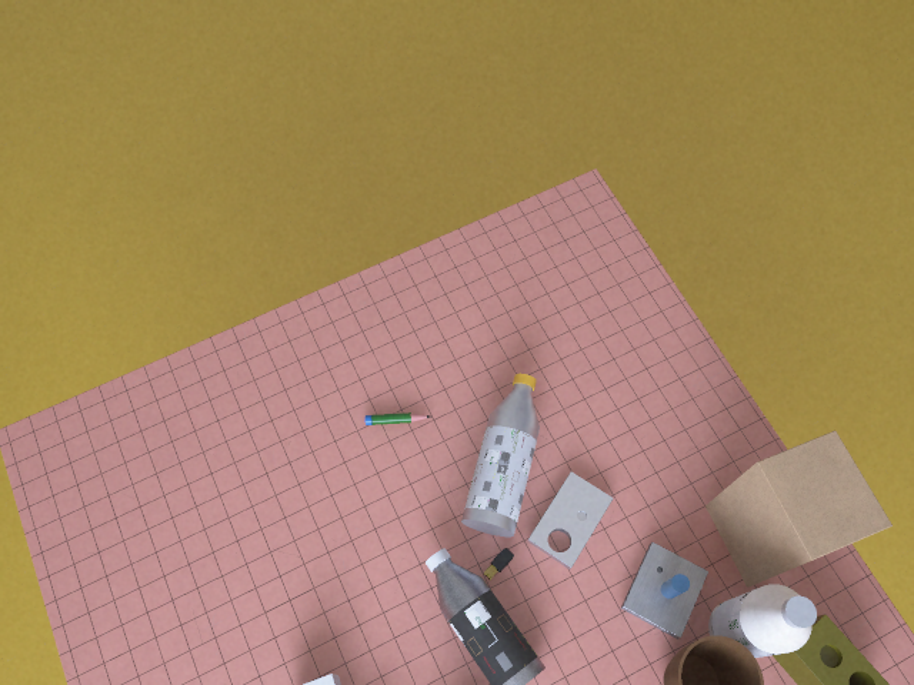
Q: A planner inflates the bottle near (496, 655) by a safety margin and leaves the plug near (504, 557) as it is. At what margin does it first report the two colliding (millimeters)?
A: 12
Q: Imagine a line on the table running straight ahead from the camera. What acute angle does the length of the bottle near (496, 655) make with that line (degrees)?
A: 33
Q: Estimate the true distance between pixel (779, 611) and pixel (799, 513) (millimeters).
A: 101
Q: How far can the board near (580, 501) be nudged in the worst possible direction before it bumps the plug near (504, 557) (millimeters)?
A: 25
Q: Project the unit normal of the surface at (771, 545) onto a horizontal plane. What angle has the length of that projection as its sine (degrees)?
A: 90
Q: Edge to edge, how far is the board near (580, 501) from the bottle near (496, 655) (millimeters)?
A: 77
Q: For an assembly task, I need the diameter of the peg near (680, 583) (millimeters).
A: 21
